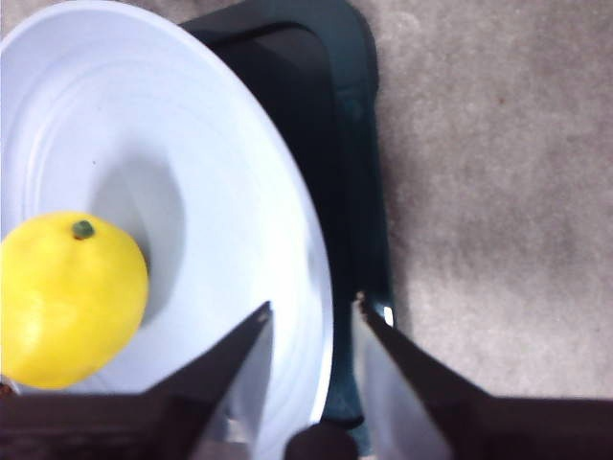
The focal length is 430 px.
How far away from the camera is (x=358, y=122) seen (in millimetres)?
130

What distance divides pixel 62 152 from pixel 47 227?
2.30 inches

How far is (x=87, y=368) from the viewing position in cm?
15.3

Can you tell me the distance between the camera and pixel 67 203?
19.5 cm

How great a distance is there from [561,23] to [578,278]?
6.7 centimetres

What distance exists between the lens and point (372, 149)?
0.427 feet

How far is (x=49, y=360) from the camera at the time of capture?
143 millimetres

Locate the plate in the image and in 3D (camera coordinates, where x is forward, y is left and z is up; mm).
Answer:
[192, 144], at (153, 43, 30)

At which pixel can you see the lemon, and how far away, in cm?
(66, 302), 13.8 cm

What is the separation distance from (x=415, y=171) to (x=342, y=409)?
90 mm

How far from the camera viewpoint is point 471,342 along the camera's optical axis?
13.7 centimetres

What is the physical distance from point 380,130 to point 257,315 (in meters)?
0.067

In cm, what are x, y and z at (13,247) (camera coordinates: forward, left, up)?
(14.1, 9.8, -0.6)

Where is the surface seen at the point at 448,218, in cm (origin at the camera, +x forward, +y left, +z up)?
(13.2, -4.1, 0.3)

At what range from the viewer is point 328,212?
0.143 m

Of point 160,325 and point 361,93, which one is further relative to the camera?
point 160,325

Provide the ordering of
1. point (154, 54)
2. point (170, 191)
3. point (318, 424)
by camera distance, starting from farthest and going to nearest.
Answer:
point (170, 191) → point (154, 54) → point (318, 424)

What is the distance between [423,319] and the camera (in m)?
0.143

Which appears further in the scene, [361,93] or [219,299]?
[219,299]
